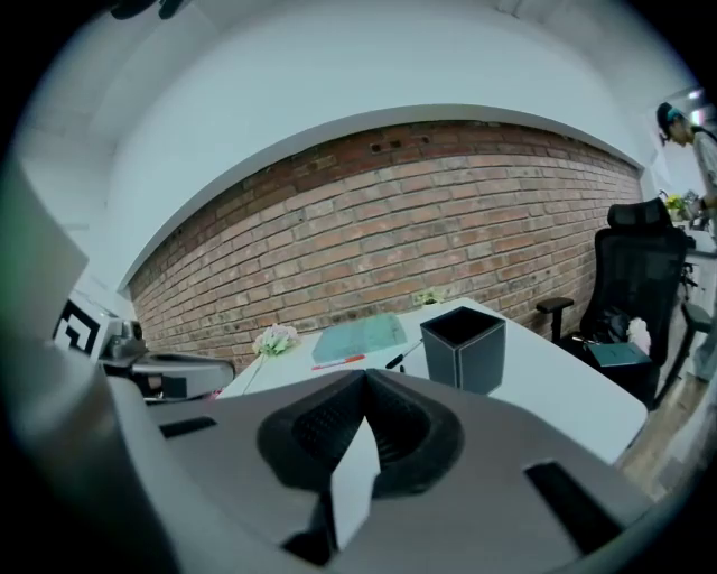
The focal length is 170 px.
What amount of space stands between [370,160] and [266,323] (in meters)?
0.78

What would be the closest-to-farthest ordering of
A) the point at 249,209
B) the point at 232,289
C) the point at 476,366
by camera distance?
the point at 476,366
the point at 249,209
the point at 232,289

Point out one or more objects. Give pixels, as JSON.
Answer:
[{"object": "black office chair", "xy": [640, 280]}]

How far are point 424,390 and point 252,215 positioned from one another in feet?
2.59

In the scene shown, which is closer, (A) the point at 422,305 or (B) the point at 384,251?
(A) the point at 422,305

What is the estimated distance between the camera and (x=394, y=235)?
0.58m

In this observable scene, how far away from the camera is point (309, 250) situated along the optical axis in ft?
1.98

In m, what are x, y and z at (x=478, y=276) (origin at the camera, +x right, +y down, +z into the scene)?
(0.439, -0.035, 0.582)

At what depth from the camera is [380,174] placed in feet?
1.78

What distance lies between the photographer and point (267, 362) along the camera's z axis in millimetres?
482

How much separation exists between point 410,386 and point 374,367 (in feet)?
0.99

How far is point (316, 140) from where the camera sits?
0.47m

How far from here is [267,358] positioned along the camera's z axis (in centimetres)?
50.9

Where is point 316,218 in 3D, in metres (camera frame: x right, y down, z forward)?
(-0.178, -0.247, 0.582)

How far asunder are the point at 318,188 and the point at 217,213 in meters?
0.50

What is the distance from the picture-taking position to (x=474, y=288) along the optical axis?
591 millimetres

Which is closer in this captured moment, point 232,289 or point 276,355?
point 276,355

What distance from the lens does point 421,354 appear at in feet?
1.15
